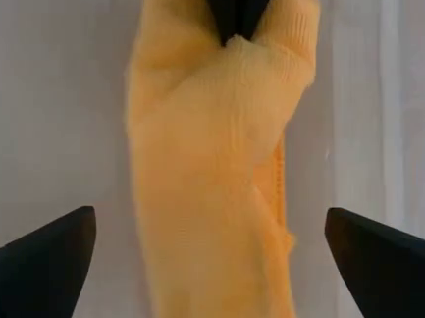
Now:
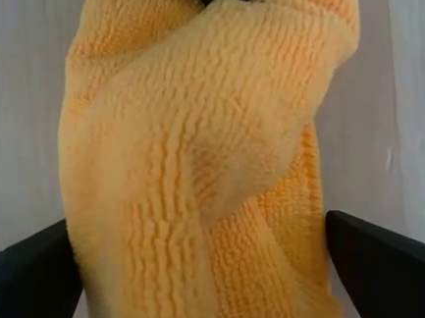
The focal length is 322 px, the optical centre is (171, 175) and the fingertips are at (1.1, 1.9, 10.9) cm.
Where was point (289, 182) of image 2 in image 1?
[268, 165]
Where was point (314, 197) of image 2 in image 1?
[279, 179]
